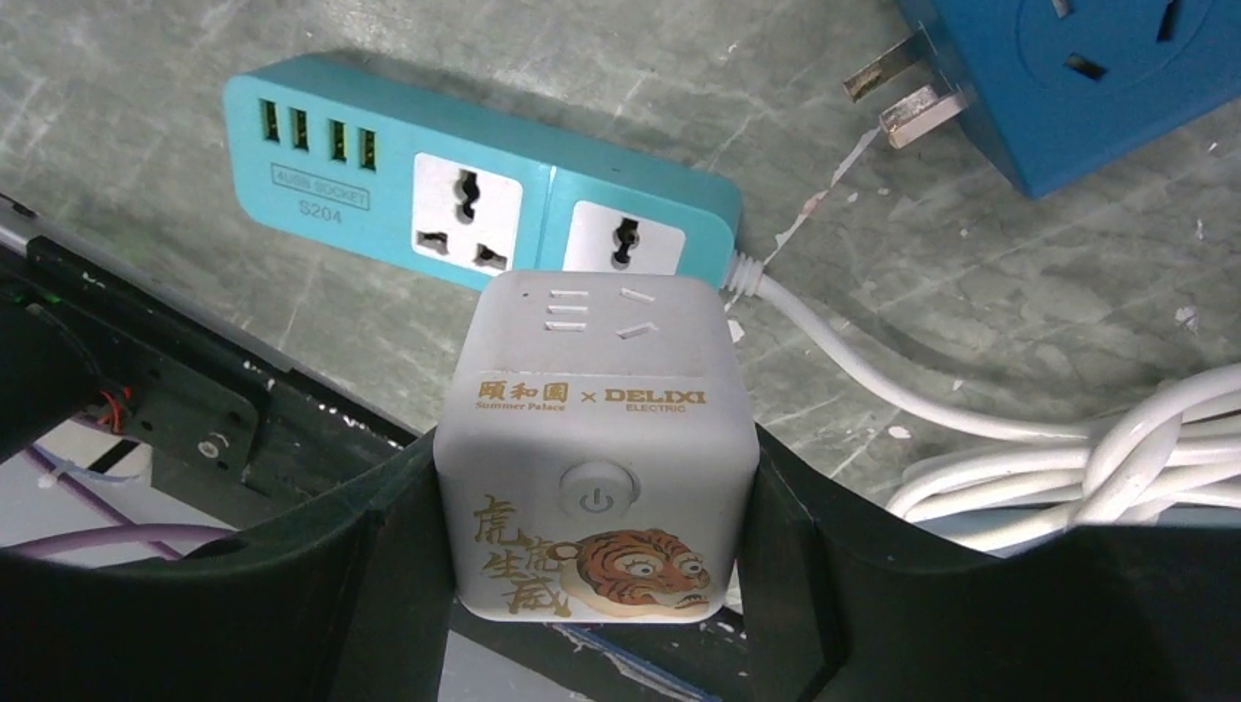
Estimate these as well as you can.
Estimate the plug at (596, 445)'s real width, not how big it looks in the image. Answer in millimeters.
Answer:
53 mm
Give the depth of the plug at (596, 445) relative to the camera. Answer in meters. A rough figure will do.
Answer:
0.10 m
